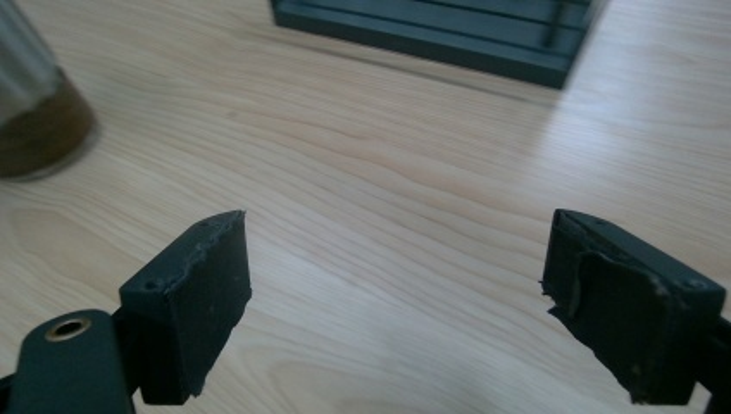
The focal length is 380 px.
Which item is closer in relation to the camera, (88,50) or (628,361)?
(628,361)

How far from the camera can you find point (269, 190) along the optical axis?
0.201 meters

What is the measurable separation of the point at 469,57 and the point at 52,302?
0.884 feet

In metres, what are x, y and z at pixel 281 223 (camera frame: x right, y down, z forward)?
(-0.041, 0.008, 0.187)

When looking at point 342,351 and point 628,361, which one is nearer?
point 628,361

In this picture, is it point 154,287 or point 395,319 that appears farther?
point 395,319

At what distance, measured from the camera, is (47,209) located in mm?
201

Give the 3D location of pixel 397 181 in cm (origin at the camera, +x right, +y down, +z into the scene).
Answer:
(1.7, -1.3, 19.9)

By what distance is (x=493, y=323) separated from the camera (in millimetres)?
150

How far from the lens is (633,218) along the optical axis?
177mm

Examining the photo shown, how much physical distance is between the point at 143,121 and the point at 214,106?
4.6 centimetres

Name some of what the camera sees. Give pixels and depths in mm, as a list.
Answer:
- cup (35,104): 193 mm

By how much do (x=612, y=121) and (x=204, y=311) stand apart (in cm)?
23.9

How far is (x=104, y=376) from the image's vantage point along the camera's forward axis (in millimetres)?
49

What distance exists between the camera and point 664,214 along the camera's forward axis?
176 mm

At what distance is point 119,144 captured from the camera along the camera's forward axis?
0.232 m

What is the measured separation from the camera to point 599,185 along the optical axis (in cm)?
19.0

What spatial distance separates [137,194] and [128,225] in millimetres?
21
